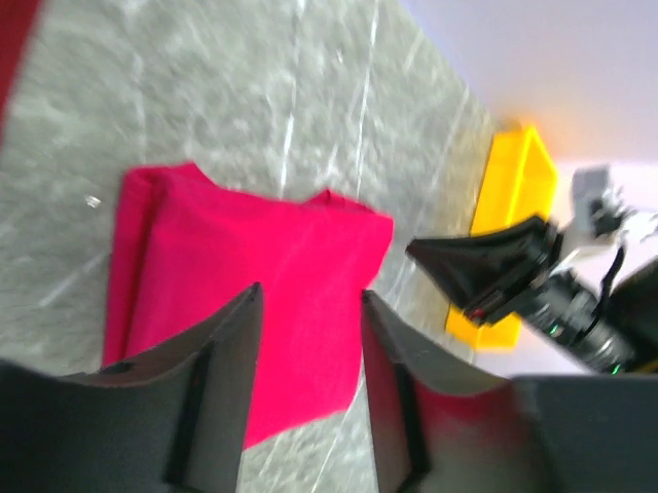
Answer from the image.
- Which object has the greater depth, the spot at (x=272, y=425) or the spot at (x=428, y=288)?
- The spot at (x=428, y=288).
- Of the spot at (x=176, y=263) and the spot at (x=89, y=73), which is a longer way from the camera?
- The spot at (x=176, y=263).
- Looking at this photo, is the spot at (x=139, y=378) farther from the camera than the spot at (x=424, y=98)?
- No.
- From where this photo was taken, how far away is the spot at (x=47, y=233)?
- 22.5 centimetres.
